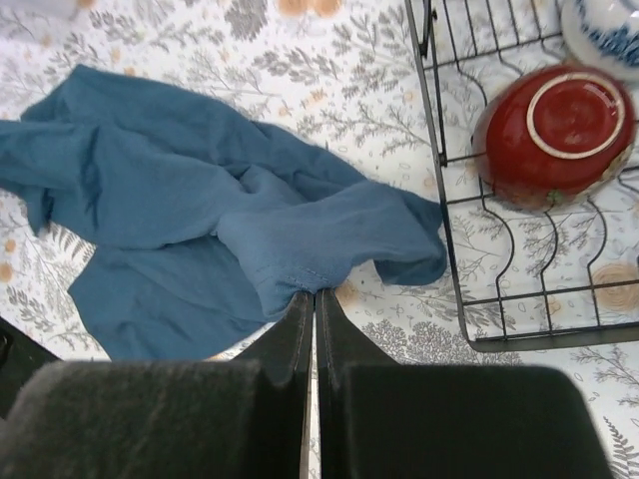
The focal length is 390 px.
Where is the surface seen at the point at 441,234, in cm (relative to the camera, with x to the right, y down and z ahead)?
(11.5, -0.9, 36.9)

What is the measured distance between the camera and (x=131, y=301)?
1.547ft

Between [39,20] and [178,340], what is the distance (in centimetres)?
51.5

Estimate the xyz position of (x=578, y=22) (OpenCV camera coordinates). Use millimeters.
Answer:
(207, -177, 310)

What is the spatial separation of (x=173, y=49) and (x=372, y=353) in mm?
518

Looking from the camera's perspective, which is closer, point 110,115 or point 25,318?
point 110,115

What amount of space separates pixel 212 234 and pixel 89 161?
0.682ft

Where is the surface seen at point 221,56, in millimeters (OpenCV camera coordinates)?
(-117, -222, 460)

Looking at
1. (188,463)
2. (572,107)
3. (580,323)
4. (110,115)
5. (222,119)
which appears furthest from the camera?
(110,115)

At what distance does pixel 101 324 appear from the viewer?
0.488 meters

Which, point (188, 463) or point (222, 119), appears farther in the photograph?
point (222, 119)

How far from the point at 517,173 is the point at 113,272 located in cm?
46.2

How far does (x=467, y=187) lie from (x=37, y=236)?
1.856 feet

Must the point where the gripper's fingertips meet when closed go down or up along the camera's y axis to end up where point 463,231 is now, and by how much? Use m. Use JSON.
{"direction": "up", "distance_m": 0.031}

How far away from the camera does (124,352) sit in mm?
479

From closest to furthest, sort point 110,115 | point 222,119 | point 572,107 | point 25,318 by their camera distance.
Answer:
point 572,107 → point 222,119 → point 110,115 → point 25,318

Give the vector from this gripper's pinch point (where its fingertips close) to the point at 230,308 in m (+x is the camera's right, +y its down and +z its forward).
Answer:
(-0.093, 0.049, 0.263)

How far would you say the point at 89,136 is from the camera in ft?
1.555

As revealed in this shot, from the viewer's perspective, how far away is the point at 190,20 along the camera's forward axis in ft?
1.567

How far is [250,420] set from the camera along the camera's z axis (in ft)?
0.117

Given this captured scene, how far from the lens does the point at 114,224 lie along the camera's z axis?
0.482 meters

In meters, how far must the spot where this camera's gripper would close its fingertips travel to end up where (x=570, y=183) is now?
0.236

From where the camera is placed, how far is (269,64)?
0.439 metres

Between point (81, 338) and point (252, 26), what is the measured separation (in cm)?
44.7

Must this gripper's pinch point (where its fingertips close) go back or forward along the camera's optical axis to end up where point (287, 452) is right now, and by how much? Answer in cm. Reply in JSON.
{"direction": "back", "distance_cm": 9.2}

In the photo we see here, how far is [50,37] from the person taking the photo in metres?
0.557

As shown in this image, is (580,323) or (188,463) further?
(580,323)
